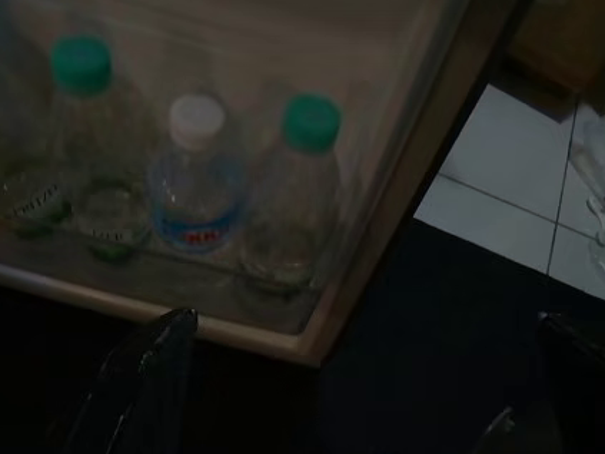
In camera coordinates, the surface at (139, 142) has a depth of fifteen inches.
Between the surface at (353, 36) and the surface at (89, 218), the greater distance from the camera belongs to the surface at (89, 218).
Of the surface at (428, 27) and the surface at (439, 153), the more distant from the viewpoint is the surface at (439, 153).
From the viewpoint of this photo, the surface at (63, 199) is sixteen inches away.
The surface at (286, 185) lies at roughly fifteen inches from the camera.
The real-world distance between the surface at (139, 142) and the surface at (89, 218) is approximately three inches.
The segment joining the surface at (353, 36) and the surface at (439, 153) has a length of three inches.
